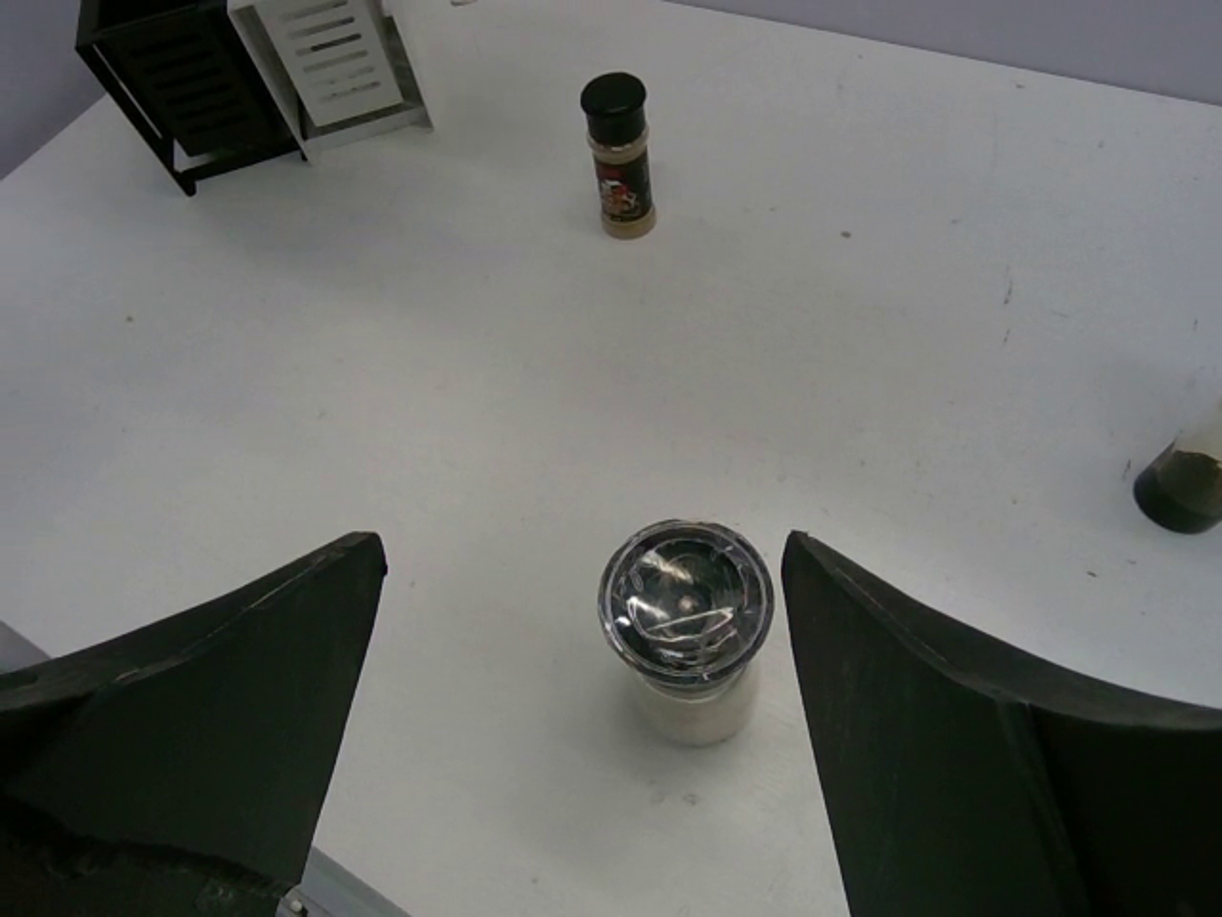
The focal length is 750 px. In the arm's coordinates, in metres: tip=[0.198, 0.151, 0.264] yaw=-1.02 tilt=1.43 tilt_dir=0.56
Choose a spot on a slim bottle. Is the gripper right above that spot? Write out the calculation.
Slim bottle: pixel (613, 100)
Going straight down, the gripper lands at: (665, 770)
Offset right in the image: about -0.011 m
Offset up in the image: about 0.365 m
Image right, in the arm's axes = (cos(yaw), sin(yaw)) = (cos(-1.02), sin(-1.02)) = (0.523, -0.852)
Image up, in the arm's axes = (-sin(yaw), cos(yaw)) = (0.852, 0.523)
Move = offset right * image right + offset up * image up = -0.011 * (0.523, -0.852) + 0.365 * (0.852, 0.523) = (0.305, 0.200) m
New position = tip + move = (0.198, 0.151) + (0.305, 0.200) = (0.503, 0.351) m
Length of the move = sqrt(0.305^2 + 0.200^2) = 0.365 m
Lined up (within 0.02 m)? 0.365 >= 0.02, so no
